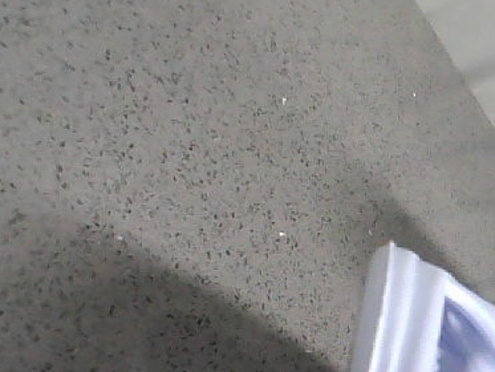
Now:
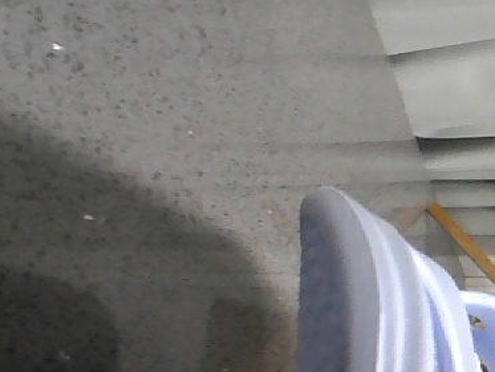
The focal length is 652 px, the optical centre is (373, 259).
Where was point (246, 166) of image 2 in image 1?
hidden
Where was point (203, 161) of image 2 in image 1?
hidden
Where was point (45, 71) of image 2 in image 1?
[276, 251]
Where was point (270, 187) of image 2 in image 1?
hidden
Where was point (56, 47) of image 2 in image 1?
[281, 234]
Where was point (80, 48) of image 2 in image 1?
[295, 232]
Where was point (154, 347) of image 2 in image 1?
out of view
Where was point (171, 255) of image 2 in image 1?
out of view
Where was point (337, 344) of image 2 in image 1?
moved
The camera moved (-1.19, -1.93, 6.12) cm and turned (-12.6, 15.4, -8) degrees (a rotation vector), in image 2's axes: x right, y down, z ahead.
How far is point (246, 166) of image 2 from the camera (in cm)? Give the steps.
Match in image 1: hidden, so can't triangulate
Estimated depth ≈ 38.2 cm
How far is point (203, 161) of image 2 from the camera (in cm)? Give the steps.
Match in image 1: hidden, so can't triangulate
Estimated depth ≈ 33.3 cm
